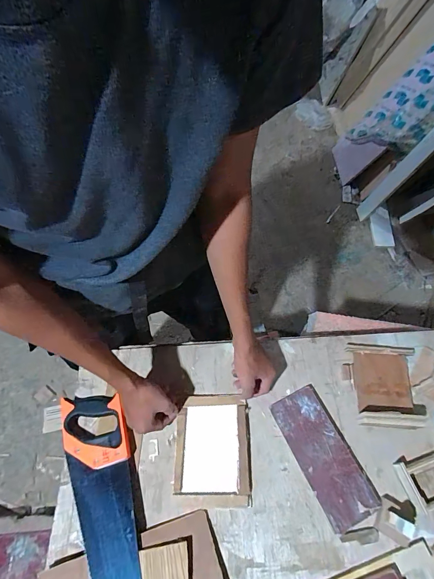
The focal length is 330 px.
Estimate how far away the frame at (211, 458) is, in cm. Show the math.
Endpoints: (211, 396), (211, 507)
True size: about 20.4 cm
Size in pixels = 507 - 396 = 111 px
Depth = focal length * true size / size in pixels = 330 * 20.4 / 111 = 60.6 cm
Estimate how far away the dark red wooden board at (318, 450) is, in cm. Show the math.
Endpoints: (289, 393), (360, 522)
True size: about 26.2 cm
Size in pixels = sqrt((360 - 289)^2 + (522 - 393)^2) = 147 px
Depth = focal length * true size / size in pixels = 330 * 26.2 / 147 = 58.8 cm
